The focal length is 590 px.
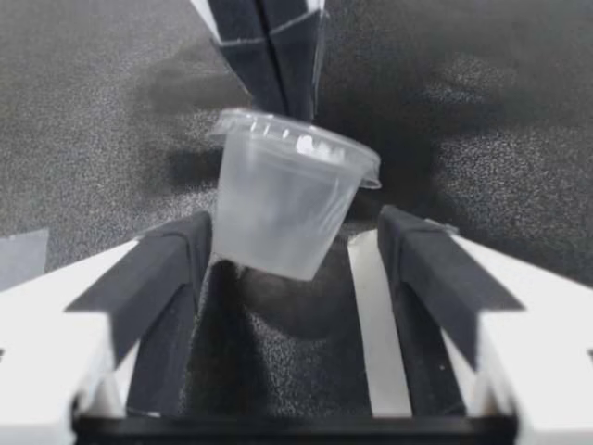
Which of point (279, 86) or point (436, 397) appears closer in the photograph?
point (436, 397)

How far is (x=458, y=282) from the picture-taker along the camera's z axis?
0.265ft

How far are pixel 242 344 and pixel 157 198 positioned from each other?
0.057 meters

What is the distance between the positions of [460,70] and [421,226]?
0.096 metres

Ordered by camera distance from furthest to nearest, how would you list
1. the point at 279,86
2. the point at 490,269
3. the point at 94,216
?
the point at 94,216
the point at 279,86
the point at 490,269

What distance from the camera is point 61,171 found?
0.201 m

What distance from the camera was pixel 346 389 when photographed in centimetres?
15.0

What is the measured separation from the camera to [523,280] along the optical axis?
8.1cm

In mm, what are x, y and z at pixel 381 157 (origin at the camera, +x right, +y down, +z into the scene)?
(26, -22, 178)

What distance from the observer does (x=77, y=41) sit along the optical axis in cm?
22.8

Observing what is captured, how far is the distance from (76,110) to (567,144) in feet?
0.534

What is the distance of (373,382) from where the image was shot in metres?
0.149

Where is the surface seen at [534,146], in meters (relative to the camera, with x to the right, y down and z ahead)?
(0.069, -0.024, 0.169)

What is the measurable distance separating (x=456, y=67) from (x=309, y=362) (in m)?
0.104

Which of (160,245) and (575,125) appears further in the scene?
(575,125)

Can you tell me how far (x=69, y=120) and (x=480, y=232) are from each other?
0.476ft

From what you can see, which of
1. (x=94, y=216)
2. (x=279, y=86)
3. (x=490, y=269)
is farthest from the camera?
(x=94, y=216)

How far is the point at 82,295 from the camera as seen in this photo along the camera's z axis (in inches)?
3.03

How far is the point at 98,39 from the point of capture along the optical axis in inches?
8.88

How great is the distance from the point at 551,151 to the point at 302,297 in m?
0.082

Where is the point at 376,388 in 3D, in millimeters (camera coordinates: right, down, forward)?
(21, 40, 148)

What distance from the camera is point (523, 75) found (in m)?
0.180
